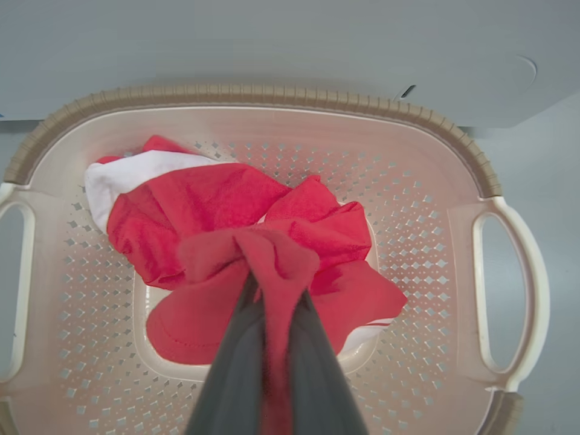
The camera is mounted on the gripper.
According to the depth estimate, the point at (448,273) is 21 centimeters from the camera.
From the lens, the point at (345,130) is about 19 centimeters away.
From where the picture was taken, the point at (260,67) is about 21 centimeters away.
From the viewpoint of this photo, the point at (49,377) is 16 centimeters away.
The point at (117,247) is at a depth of 21 centimeters.
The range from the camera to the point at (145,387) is 23 centimeters.
